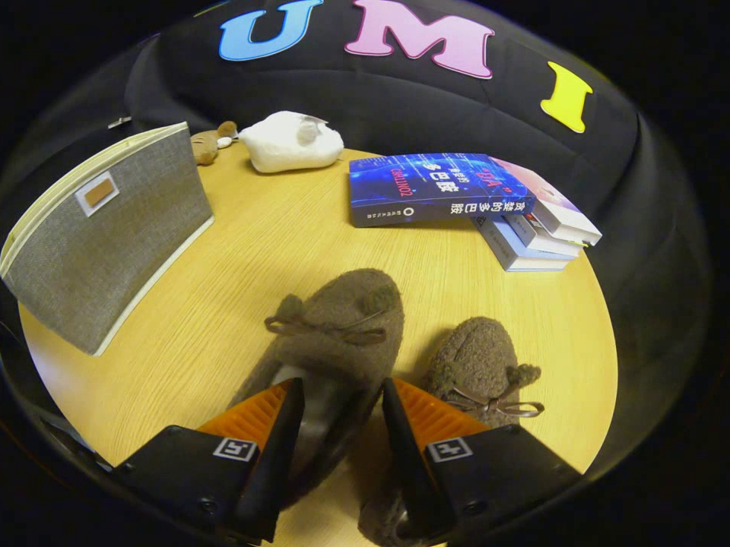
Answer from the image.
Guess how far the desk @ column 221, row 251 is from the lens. About 27.0cm.
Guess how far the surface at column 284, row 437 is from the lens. About 7.8cm.
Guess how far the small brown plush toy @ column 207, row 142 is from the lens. About 41.9cm.
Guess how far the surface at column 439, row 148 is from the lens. About 54.5cm.
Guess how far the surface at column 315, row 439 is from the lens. About 11.1cm.
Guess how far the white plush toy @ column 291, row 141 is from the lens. About 34.3cm.
